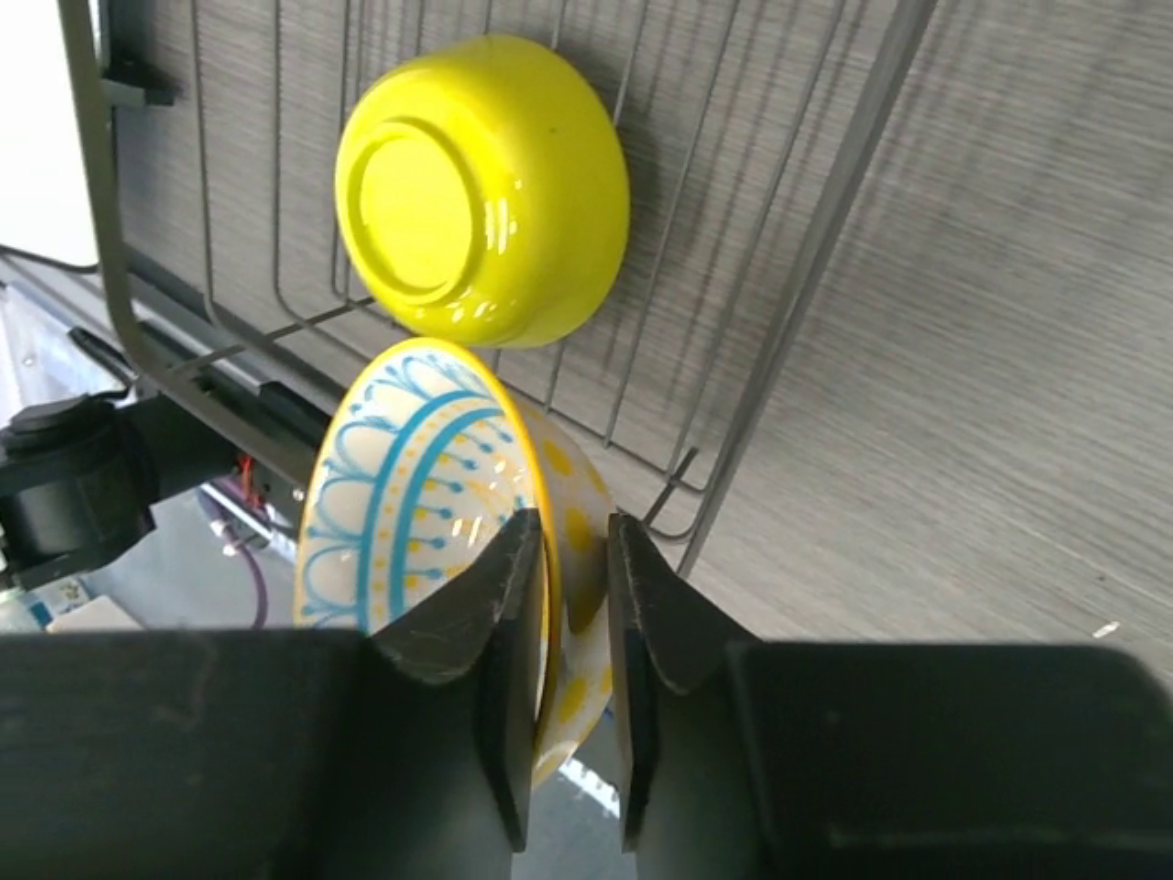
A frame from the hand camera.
Quick one: the patterned bowl near (429,457) or the rack, which is farther out from the camera? Answer in a sentence.
Answer:
The rack is the more distant one.
open gripper how much for the yellow bowl near (482,200), in centimetres? Tell me briefly.
Answer:
The yellow bowl near (482,200): about 10.1 cm.
What's the range from the camera to the yellow bowl near (482,200), in centimetres? Tell me briefly.
Answer:
Roughly 22.1 cm.
